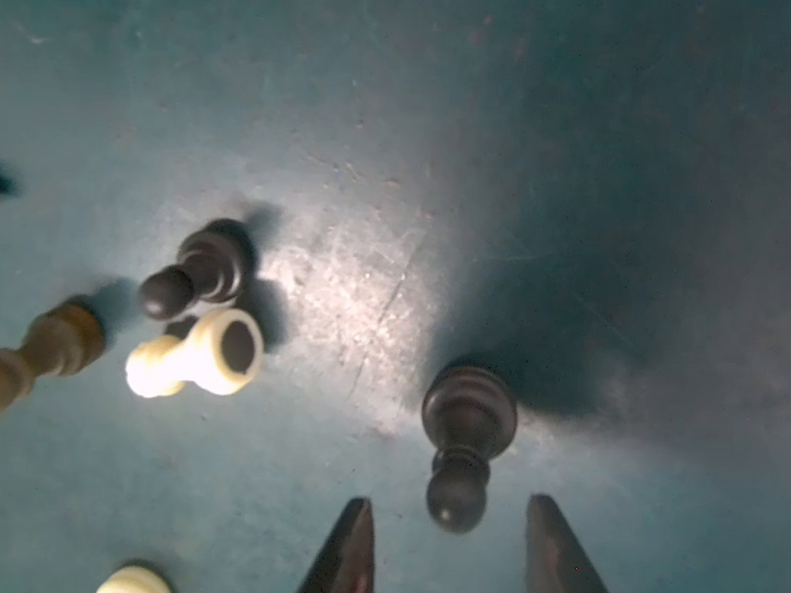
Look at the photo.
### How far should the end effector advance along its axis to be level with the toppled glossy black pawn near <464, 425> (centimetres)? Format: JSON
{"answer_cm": 1.5}

